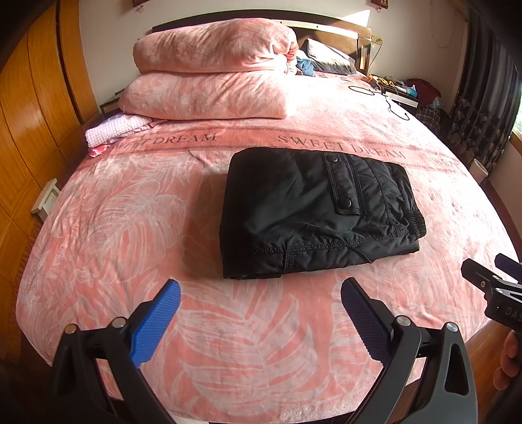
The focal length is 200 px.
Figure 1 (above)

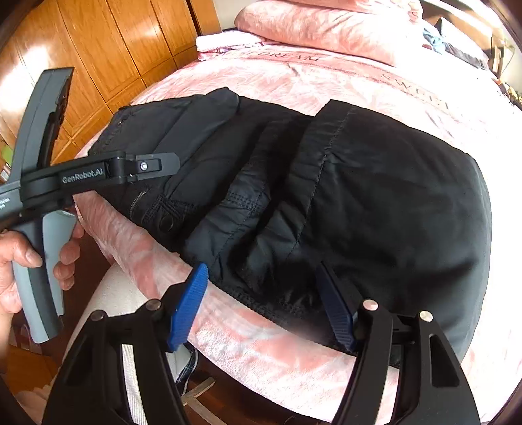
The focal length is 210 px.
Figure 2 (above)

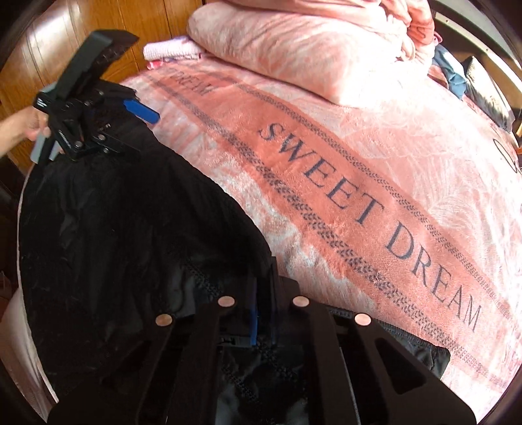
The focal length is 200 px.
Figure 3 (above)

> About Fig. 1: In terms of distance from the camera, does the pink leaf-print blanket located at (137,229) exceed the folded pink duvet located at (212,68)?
nope
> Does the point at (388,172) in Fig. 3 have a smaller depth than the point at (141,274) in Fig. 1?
yep
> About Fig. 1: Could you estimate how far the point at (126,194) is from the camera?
roughly 38.2 cm
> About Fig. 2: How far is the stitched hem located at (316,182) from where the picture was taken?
roughly 14.6 cm
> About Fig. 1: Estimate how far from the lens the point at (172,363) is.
roughly 20.1 cm
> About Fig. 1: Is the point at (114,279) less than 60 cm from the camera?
yep
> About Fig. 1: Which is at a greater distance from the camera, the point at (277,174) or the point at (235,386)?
the point at (277,174)
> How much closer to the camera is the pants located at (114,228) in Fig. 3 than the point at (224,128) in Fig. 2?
6.7 cm
